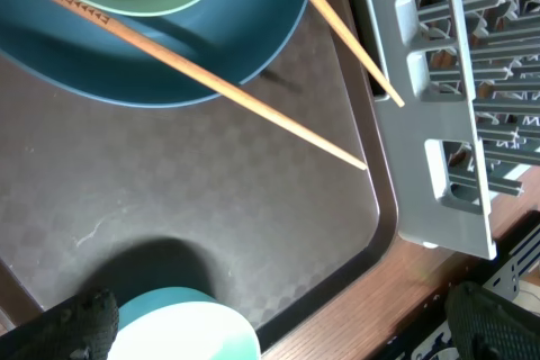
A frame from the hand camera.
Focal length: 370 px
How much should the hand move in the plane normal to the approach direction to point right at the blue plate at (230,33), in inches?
Left: 1 inch, up: 2 inches
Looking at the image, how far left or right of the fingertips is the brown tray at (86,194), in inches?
Left: 5 inches
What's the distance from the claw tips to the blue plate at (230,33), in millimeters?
191 millimeters
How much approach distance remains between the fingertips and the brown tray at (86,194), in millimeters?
131 millimeters
